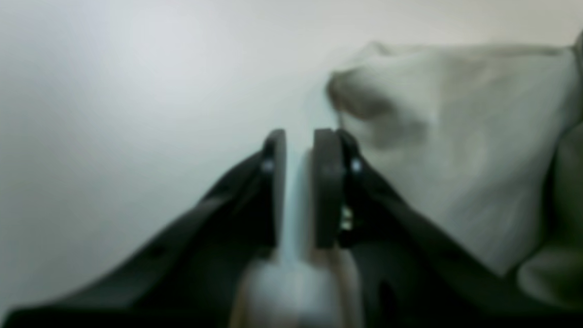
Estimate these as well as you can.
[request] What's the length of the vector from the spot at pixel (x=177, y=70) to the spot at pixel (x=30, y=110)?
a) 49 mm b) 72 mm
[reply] a) 49 mm
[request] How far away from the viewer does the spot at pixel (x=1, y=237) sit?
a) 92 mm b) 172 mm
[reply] a) 92 mm
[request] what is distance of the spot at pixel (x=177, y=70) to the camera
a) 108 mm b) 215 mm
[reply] a) 108 mm
